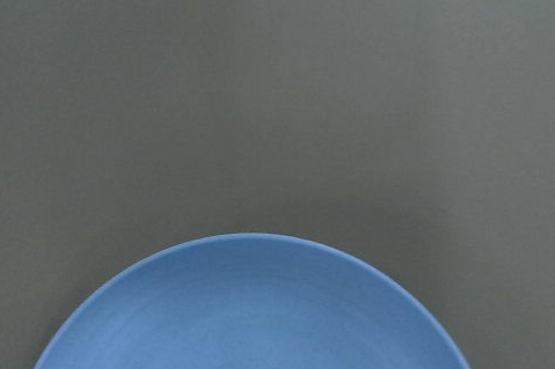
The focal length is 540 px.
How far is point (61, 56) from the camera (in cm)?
30.0
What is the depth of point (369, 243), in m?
0.271
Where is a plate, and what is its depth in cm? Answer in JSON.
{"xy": [231, 344], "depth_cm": 26.6}
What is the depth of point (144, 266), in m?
0.248
